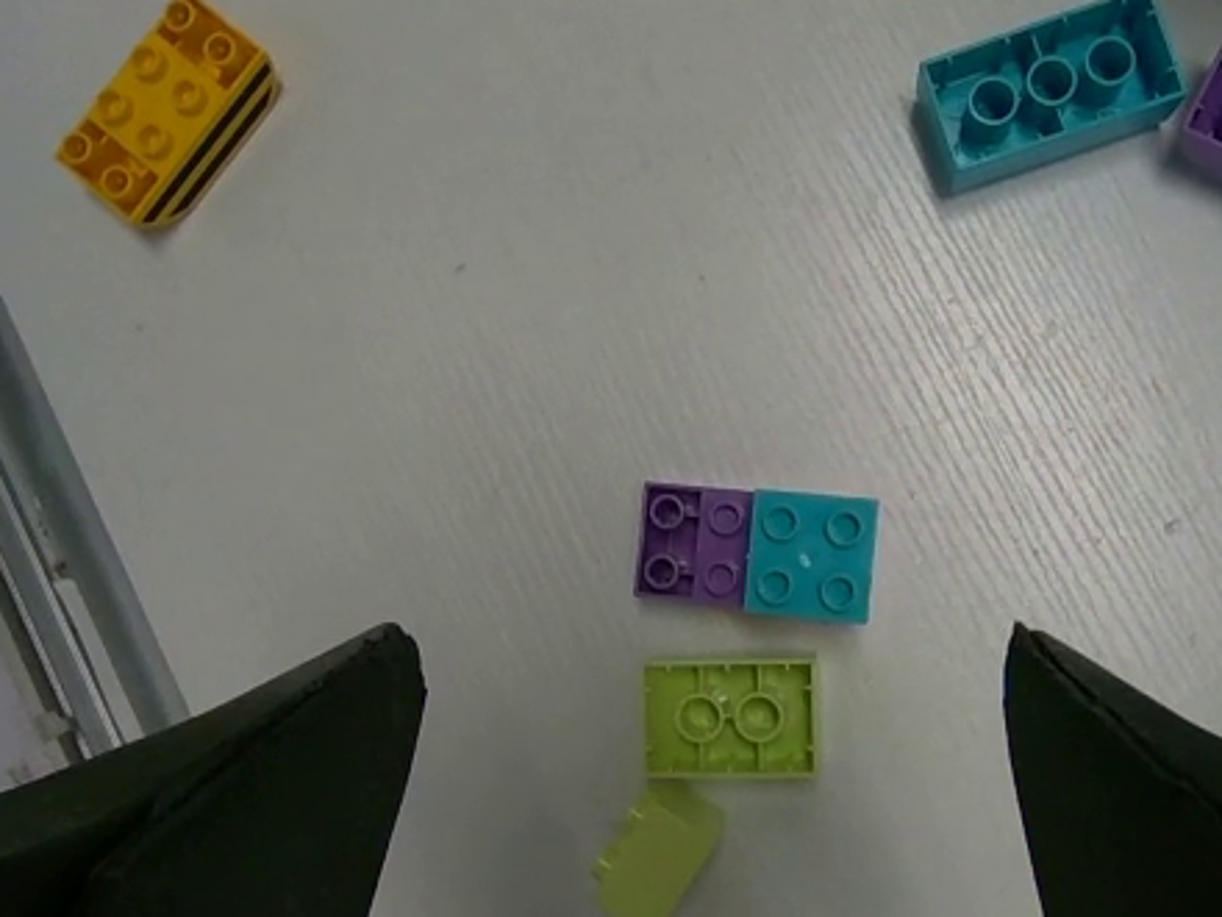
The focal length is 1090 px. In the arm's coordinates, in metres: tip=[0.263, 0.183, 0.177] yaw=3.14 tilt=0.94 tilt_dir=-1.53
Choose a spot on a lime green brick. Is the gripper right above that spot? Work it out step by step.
Lime green brick: pixel (740, 712)
Where the gripper would land: (771, 621)
Offset right in the picture ≈ -0.007 m
Offset up in the picture ≈ -0.024 m
Picture right, in the arm's axes = (cos(yaw), sin(yaw)) = (cos(3.14), sin(3.14)) = (-1.000, 0.002)
Picture up, in the arm's axes = (-sin(yaw), cos(yaw)) = (-0.002, -1.000)
Move = offset right × picture right + offset up × picture up = -0.007 × (-1.000, 0.002) + (-0.024) × (-0.002, -1.000) = (0.007, 0.024) m
Target = tip + move = (0.263, 0.183) + (0.007, 0.024) = (0.270, 0.207) m
Distance to move = √(0.007² + 0.024²) = 0.025 m
Lined up (within 0.02 m)? 0.025 ≥ 0.02, so no
